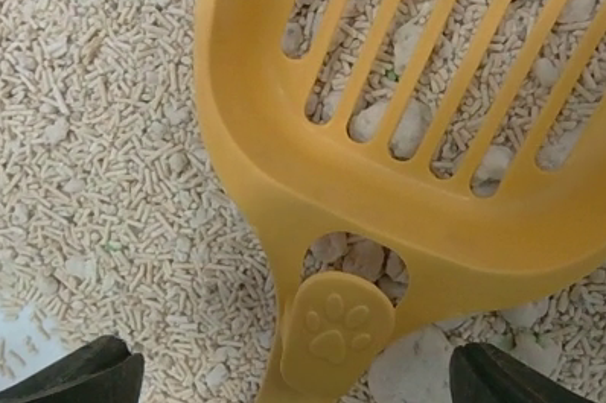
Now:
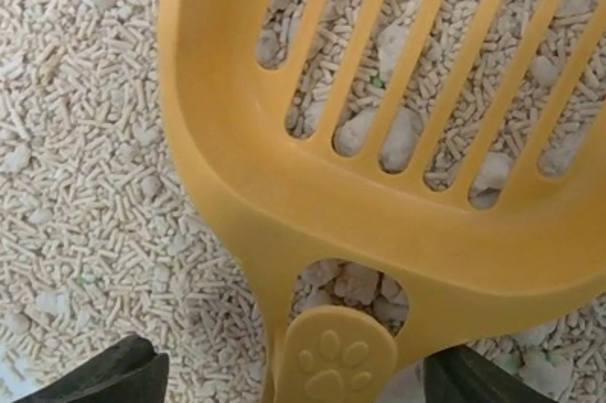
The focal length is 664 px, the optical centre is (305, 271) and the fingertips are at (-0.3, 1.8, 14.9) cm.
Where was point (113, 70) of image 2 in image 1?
[149, 53]
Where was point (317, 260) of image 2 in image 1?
[327, 233]
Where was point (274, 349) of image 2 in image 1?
[284, 310]
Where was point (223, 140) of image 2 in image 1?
[248, 121]
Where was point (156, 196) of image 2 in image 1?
[182, 172]
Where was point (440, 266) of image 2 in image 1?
[442, 245]
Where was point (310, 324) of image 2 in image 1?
[317, 287]
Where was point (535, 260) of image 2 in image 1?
[527, 244]
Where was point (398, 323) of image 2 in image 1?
[399, 297]
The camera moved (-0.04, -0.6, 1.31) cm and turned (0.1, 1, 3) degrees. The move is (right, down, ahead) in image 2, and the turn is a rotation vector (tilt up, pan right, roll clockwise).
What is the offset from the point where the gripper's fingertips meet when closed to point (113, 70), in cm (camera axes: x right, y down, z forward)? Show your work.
Same point in image 1: (149, 53)
Lens distortion: small
With the camera's turn undone = (149, 53) rotated by (-0.1, -1, -3) degrees = (126, 62)
Disparity in x = 126 - 113 = 13 px
Pixels from centre = 126 - 305 = -179 px
Depth = (focal length * move right - pixels from centre * move ahead) / disparity = (664 * (-0.04) - (-179) * 1.31) / 13 = (-26.56 - (-234.49)) / 13 = 207.93 / 13 = 16.0 cm
Right of the camera = (x - centre x) * depth / focal length = (113 - 305) * 16.0 / 664 = -4.6 cm
Down from the camera = (y - centre y) * depth / focal length = (70 - 271) * 16.0 / 664 = -4.8 cm
From the fingertips = (right, down, depth) - fingertips = (-4.6, -4.8, 16.0) - (-0.3, 1.8, 14.9) = (-4.3, -6.6, 1.1) cm
Between the fingers? no
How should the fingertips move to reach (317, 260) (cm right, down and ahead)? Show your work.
Same point in image 1: (327, 233)
Lens distortion: small
With the camera's turn undone = (327, 233) rotated by (-0.1, -1, -3) degrees = (313, 233)
Disparity in y = 233 - 260 = -27 px
Pixels from centre = 233 - 271 = -38 px
Depth = (focal length * move down - pixels from centre * move ahead) / disparity = (664 * (-0.6) - (-38) * 1.31) / (-27) = (-398.4 - (-49.78)) / (-27) = -348.62 / (-27) = 12.9 cm
Right of the camera = (x - centre x) * depth / focal length = (317 - 305) * 12.9 / 664 = 0.2 cm
Down from the camera = (y - centre y) * depth / focal length = (260 - 271) * 12.9 / 664 = -0.2 cm
From the fingertips = (right, down, depth) - fingertips = (0.2, -0.2, 12.9) - (-0.3, 1.8, 14.9) = (0.5, -2.0, -2.0) cm
Between the fingers? no
